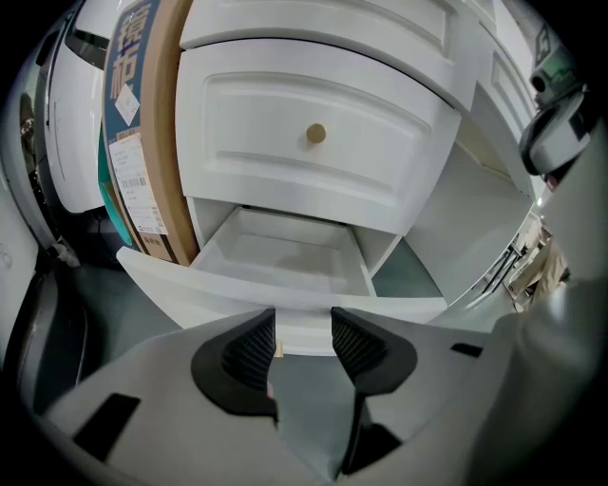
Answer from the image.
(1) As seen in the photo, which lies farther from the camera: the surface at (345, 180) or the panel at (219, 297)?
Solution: The surface at (345, 180)
